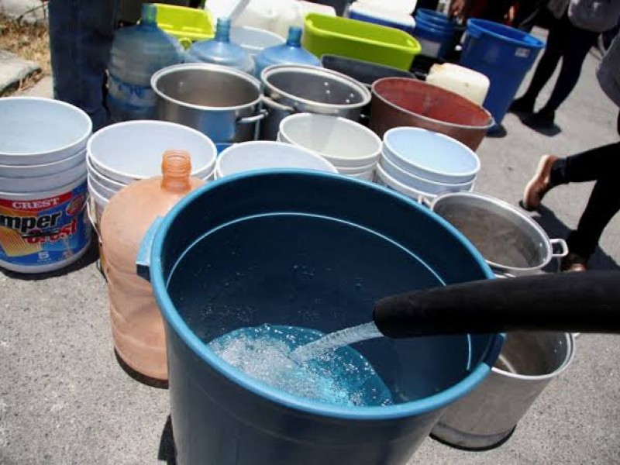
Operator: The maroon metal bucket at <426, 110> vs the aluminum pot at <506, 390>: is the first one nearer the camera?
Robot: No
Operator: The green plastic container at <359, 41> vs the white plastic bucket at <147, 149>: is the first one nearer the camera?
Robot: No
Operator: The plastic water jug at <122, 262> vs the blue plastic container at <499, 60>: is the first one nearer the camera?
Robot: Yes
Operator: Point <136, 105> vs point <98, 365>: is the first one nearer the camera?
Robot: No
